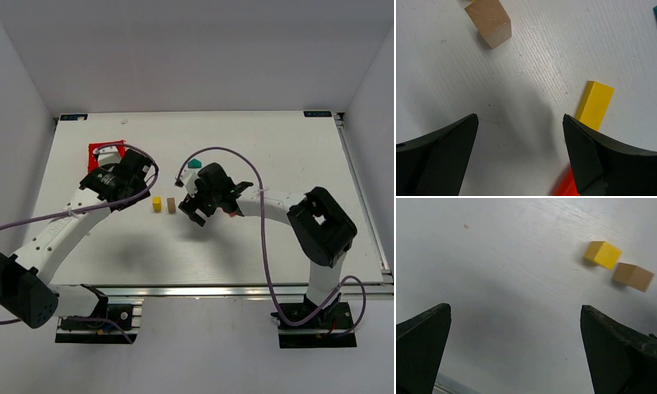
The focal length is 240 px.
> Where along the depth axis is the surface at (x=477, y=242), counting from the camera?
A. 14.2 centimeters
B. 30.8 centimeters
B
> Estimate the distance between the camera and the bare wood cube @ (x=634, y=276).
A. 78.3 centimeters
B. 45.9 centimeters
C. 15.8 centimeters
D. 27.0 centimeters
D
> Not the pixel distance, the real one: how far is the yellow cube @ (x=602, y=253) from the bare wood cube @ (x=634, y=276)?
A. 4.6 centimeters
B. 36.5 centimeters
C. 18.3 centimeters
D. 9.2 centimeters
A
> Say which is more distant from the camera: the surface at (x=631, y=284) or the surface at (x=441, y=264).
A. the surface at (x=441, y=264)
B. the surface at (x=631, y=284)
A
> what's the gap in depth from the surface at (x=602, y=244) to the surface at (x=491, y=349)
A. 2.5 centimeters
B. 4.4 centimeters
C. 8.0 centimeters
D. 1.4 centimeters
C
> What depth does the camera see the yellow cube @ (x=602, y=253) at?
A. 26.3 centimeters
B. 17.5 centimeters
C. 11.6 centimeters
A
